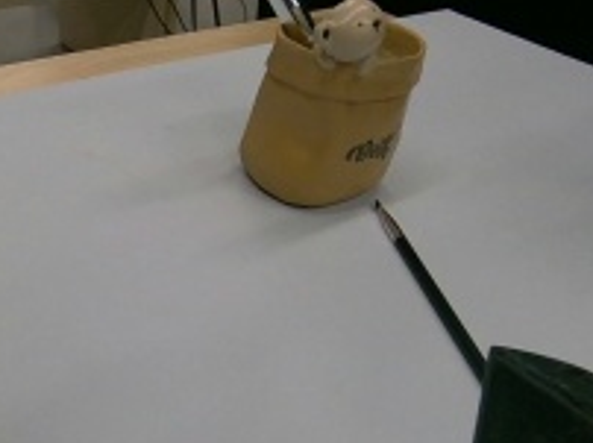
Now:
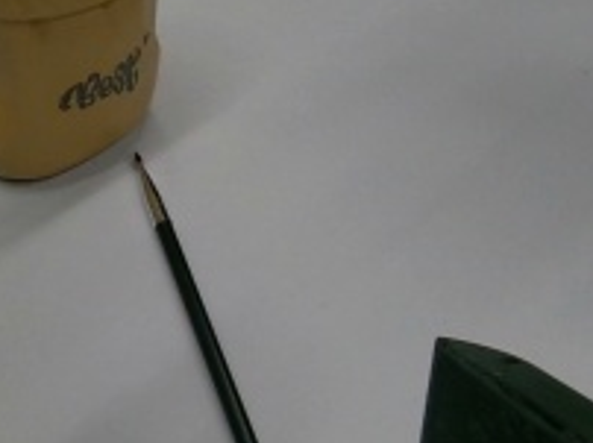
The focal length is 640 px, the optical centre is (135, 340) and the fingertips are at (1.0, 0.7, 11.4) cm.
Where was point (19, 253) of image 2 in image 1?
[303, 244]
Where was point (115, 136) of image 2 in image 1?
[362, 190]
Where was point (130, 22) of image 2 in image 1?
[395, 115]
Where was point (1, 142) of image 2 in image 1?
[298, 177]
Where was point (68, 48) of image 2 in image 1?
[362, 122]
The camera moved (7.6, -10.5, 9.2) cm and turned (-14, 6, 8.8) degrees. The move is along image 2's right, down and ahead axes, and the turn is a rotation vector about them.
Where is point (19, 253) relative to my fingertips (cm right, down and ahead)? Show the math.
Match in image 1: (303, 244)
Lens distortion: small
Without the rotation = (303, 244) rotated by (14, -6, -8.8) degrees = (213, 57)
Disparity in y = 57 - 253 = -196 px
Pixels from centre = 57 - 340 = -283 px
Depth = (focal length · move down - pixels from centre · move ahead) / disparity = (640 · (-10.5) - (-283) · 9.2) / (-196) = (-6720 - (-2603.6)) / (-196) = -4116.4 / (-196) = 21.0 cm
Right of the camera = (x - centre x) · depth / focal length = (19 - 135) · 21.0 / 640 = -3.8 cm
Down from the camera = (y - centre y) · depth / focal length = (253 - 340) · 21.0 / 640 = -2.9 cm
Offset = (right, down, depth) - fingertips = (-3.8, -2.9, 21.0) - (1.0, 0.7, 11.4) = (-4.8, -3.6, 9.6) cm
Between the fingers? no
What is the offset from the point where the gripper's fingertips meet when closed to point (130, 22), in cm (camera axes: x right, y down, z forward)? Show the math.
Match in image 1: (395, 115)
Lens distortion: small
Without the rotation = (395, 115) rotated by (14, -6, -8.8) degrees = (296, -106)
Disparity in x = 296 - 130 = 166 px
Pixels from centre = 296 - 135 = 161 px
Depth = (focal length · move right - pixels from centre · move ahead) / disparity = (640 · 7.6 - 161 · 9.2) / 166 = (4864 - 1481.2) / 166 = 3382.8 / 166 = 20.4 cm
Right of the camera = (x - centre x) · depth / focal length = (130 - 135) · 20.4 / 640 = -0.2 cm
Down from the camera = (y - centre y) · depth / focal length = (22 - 340) · 20.4 / 640 = -10.1 cm
Offset = (right, down, depth) - fingertips = (-0.2, -10.1, 20.4) - (1.0, 0.7, 11.4) = (-1.2, -10.8, 9.0) cm
Between the fingers? no
